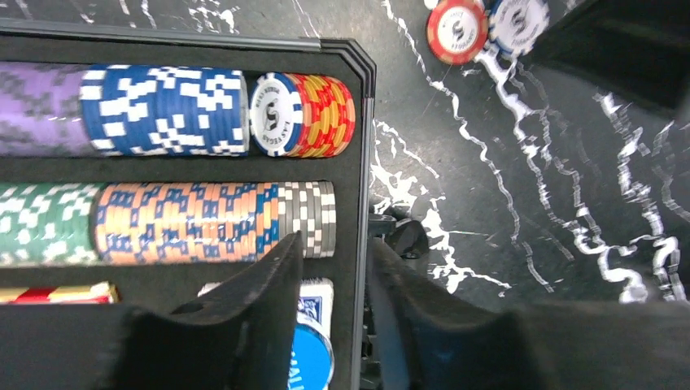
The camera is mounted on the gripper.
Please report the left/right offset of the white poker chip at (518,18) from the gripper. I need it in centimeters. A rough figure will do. right 12
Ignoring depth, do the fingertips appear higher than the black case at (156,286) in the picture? yes
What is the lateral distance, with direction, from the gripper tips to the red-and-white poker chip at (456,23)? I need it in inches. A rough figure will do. right 3
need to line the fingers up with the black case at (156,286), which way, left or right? left
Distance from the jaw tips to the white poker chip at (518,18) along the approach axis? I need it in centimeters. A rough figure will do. 15
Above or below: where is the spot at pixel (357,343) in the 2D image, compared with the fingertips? below
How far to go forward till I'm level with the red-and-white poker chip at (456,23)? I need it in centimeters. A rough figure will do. 14
